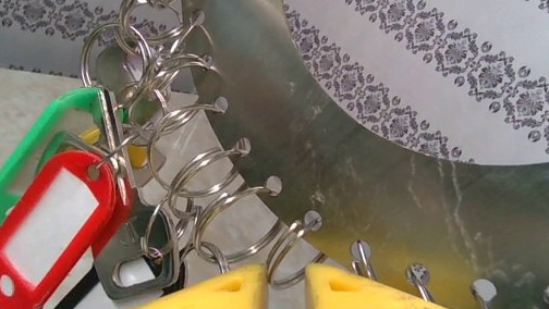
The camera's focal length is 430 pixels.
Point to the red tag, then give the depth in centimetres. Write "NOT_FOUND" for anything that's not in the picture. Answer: (46,233), 10.6 centimetres
